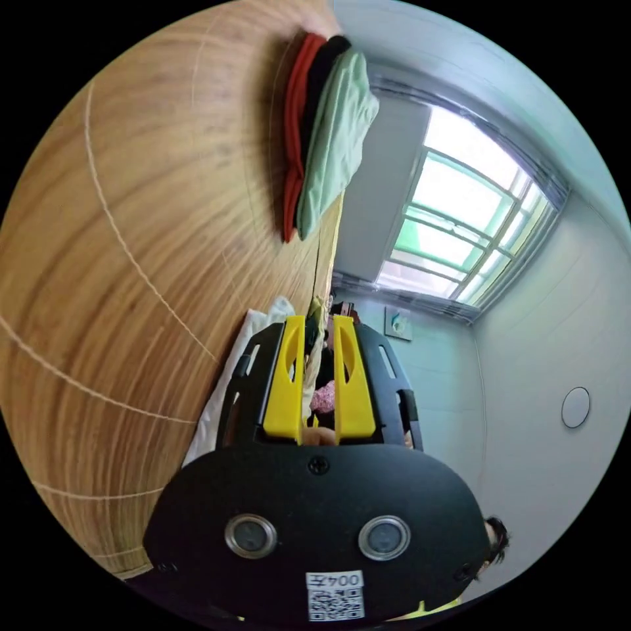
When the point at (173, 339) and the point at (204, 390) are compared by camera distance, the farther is the point at (204, 390).
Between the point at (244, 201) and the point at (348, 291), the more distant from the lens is the point at (348, 291).
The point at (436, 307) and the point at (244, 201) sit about 307.4 cm from each other.
